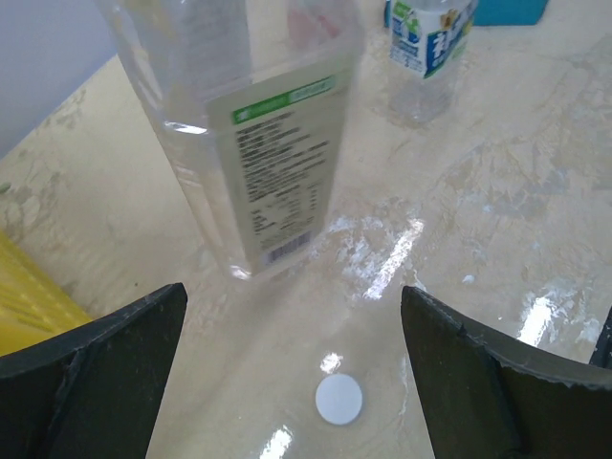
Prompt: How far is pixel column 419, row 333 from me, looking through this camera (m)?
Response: Approximately 0.125 m.

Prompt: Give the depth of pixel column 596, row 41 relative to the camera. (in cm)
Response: Approximately 43.2 cm.

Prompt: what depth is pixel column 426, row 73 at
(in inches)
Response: Approximately 13.9 in.

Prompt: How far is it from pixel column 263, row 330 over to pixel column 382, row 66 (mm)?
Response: Approximately 352 mm.

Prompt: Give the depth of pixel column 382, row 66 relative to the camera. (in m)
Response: Approximately 0.469 m.

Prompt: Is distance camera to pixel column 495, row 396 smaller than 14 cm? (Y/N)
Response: Y.

